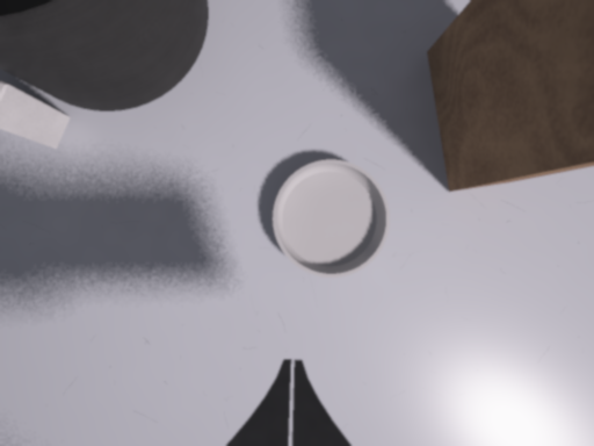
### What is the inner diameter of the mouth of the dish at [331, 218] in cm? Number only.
5.8

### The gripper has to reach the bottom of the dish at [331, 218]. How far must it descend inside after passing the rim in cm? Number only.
0.8

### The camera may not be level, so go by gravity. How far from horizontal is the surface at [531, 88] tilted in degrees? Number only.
90

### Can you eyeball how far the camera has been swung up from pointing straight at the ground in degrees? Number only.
3

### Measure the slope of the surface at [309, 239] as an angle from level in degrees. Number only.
0

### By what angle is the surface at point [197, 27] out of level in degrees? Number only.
89

